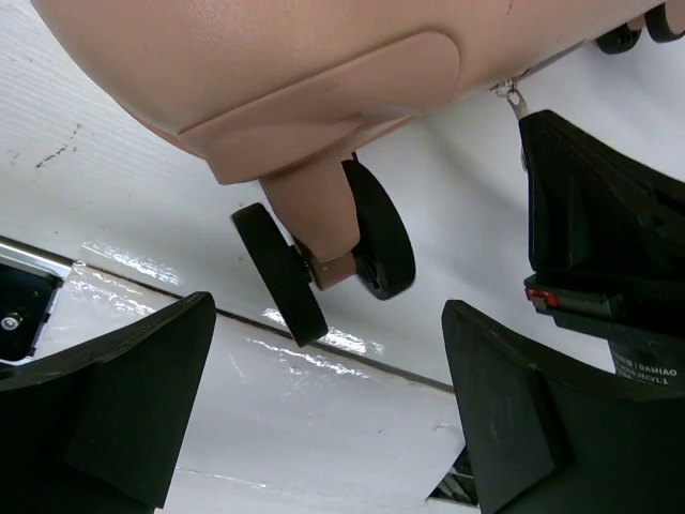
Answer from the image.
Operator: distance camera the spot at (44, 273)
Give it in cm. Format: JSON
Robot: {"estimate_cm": 29.0}
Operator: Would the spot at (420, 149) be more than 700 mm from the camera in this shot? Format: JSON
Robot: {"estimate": false}
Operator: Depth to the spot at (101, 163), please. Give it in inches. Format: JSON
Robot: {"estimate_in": 11.1}
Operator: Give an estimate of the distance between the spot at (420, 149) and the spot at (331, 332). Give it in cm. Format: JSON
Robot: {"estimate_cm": 17.2}
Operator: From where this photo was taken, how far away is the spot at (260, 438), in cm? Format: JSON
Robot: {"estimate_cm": 38.2}
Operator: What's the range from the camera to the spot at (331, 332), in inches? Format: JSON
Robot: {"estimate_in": 14.6}
